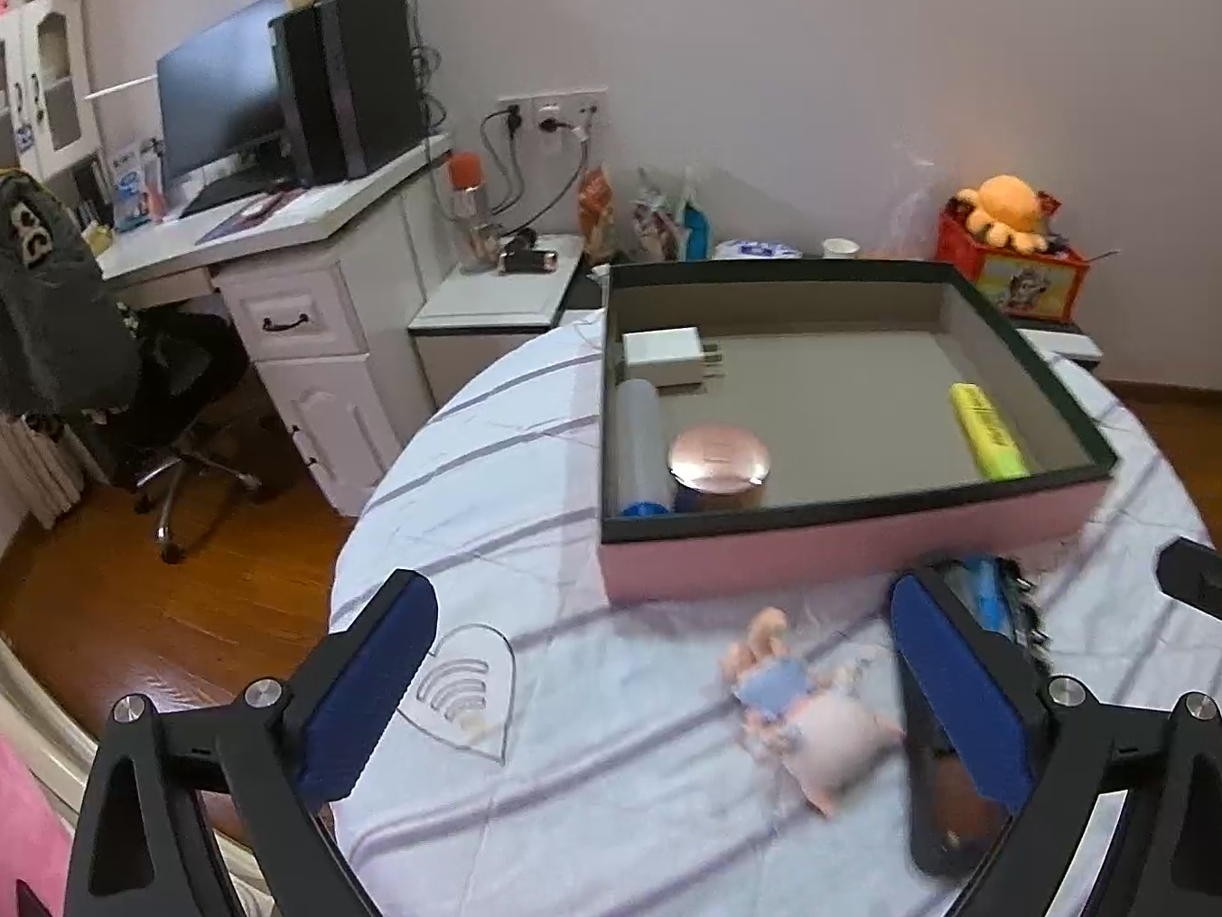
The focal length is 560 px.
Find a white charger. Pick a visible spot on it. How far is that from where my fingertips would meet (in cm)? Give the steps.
Where the fingertips would meet: pixel (658, 559), depth ≈ 13.1 cm
White charger: pixel (665, 358), depth ≈ 35.8 cm
Ahead = object depth - fingertip depth = 35.8 - 13.1 = 22.7 cm
Right of the fingertips ≈ 0.4 cm
Down from the fingertips ≈ -7.1 cm
Distance = √(ahead² + right² + down²) = √(22.7² + 0.4² + (-7.1)²) = 23.8 cm
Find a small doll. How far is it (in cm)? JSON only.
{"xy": [800, 715], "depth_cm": 18.1}
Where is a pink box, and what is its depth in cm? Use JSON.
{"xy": [854, 543], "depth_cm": 23.6}
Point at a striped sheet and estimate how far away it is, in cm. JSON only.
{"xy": [638, 841], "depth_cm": 16.5}
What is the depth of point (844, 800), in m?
0.173
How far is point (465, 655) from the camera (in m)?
0.226
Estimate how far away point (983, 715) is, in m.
0.067
